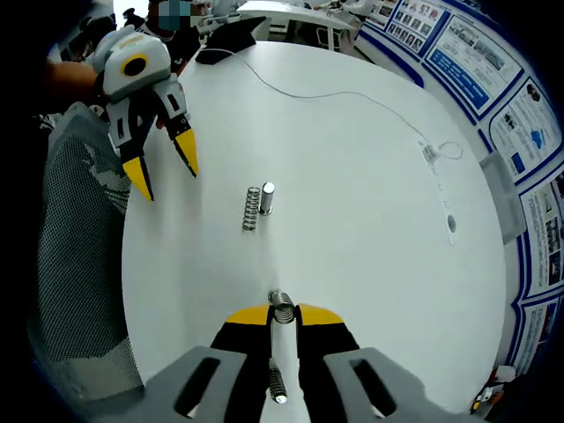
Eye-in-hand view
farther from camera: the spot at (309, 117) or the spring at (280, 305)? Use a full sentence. From the camera's viewpoint, the farther of the spot at (309, 117) and the spring at (280, 305) is the spot at (309, 117).
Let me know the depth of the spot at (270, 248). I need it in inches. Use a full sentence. Seen from the camera, the spot at (270, 248) lies at a depth of 8.3 in.
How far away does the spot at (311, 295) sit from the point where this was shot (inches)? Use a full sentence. The spot at (311, 295) appears at a camera distance of 7.9 in.
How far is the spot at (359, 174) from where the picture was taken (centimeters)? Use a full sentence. The camera sees the spot at (359, 174) at a depth of 26.9 cm.
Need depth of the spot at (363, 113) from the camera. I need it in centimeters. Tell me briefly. The spot at (363, 113) sits 33.3 cm from the camera.
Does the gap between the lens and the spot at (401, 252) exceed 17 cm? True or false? True.
